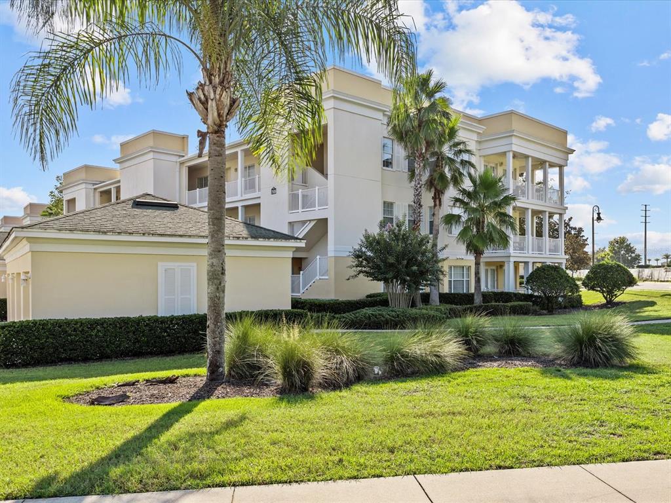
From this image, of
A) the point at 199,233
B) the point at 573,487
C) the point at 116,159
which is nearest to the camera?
the point at 573,487

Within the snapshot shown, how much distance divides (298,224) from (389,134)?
647 cm

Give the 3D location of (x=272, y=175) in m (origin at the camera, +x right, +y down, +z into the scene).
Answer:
(-3.31, -4.01, 27.67)

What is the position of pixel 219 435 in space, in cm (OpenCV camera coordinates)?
(-127, 202, 572)

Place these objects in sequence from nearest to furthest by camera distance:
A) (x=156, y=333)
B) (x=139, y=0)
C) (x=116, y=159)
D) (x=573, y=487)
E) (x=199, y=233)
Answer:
(x=573, y=487) < (x=139, y=0) < (x=156, y=333) < (x=199, y=233) < (x=116, y=159)

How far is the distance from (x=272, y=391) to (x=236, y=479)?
334 cm

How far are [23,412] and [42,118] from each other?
455cm

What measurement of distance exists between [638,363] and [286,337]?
6826 millimetres

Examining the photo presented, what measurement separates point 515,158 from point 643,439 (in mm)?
31040

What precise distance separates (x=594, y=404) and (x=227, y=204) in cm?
2720

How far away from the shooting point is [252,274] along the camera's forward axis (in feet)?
56.3

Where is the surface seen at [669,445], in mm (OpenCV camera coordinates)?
(3540, 2060, 5543)

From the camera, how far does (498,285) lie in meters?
35.1

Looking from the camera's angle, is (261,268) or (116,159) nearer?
(261,268)

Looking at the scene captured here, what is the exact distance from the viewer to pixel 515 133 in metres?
30.9

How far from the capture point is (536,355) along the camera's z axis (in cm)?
1109

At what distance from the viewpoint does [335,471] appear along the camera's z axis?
4820mm

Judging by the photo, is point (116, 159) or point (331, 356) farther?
point (116, 159)

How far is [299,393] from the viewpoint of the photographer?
786 centimetres

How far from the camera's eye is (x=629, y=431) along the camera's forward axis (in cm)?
602

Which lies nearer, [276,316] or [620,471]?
[620,471]

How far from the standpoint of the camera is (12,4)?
23.7 ft

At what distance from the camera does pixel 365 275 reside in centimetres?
2186
